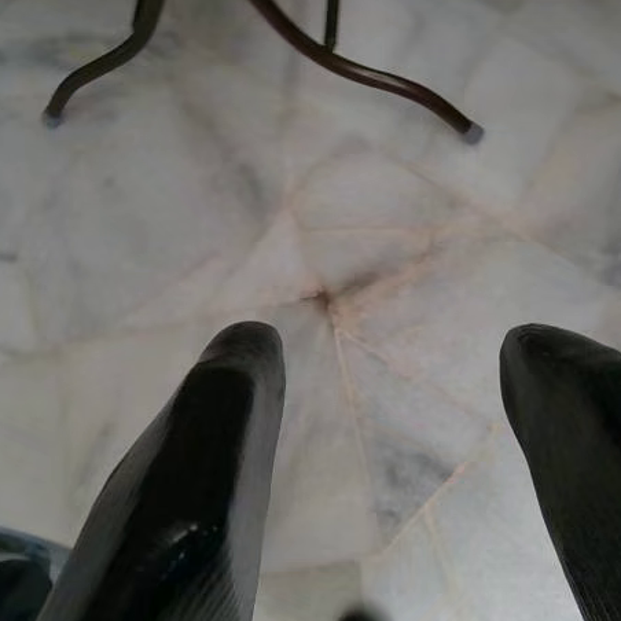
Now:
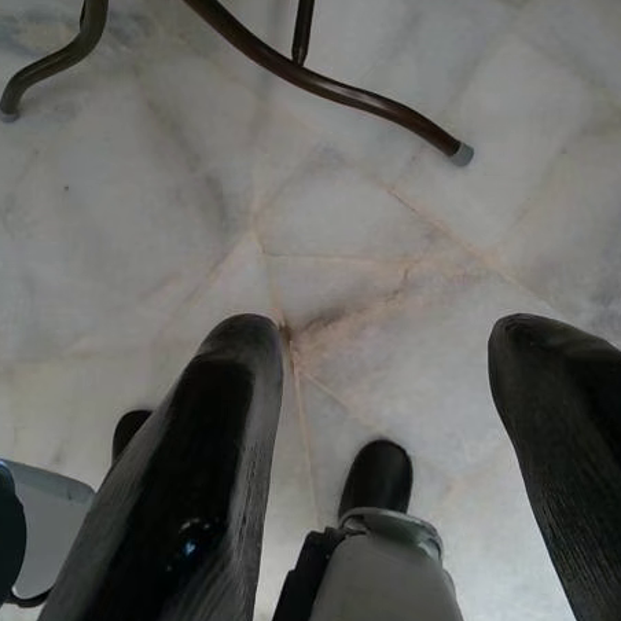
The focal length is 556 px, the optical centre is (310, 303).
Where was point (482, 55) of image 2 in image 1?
[483, 52]
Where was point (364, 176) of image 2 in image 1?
[387, 157]
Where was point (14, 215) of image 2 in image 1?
[58, 208]
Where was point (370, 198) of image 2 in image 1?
[393, 175]
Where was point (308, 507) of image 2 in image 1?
[357, 457]
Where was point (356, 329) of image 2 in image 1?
[390, 289]
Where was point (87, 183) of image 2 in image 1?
[128, 177]
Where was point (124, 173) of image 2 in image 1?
[163, 166]
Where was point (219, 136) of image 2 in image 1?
[250, 130]
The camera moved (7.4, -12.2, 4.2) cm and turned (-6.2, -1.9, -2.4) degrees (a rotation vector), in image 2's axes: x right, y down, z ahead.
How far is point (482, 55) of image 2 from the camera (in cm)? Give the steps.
Match in image 1: (483, 52)
Lens distortion: small
With the camera's turn undone = (483, 52) rotated by (6.2, 1.9, 2.4) degrees = (527, -19)
Parallax in y = -19 − 55 = -74 px
Pixels from centre = -19 − 303 = -322 px
Depth = (focal length × move down − pixels from centre × move ahead) ÷ parallax = (556 × (-12.2) − (-322) × 4.2) ÷ (-74) = (-6783.2 − (-1352.4)) ÷ (-74) = -5430.8 ÷ (-74) = 73.4 cm
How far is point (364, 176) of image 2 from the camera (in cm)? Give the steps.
Match in image 1: (387, 157)
Lens distortion: small
With the camera's turn undone = (387, 157) rotated by (6.2, 1.9, 2.4) degrees = (417, 93)
Parallax in y = 93 − 176 = -83 px
Pixels from centre = 93 − 303 = -210 px
Depth = (focal length × move down − pixels from centre × move ahead) ÷ parallax = (556 × (-12.2) − (-210) × 4.2) ÷ (-83) = (-6783.2 − (-882)) ÷ (-83) = -5901.2 ÷ (-83) = 71.1 cm
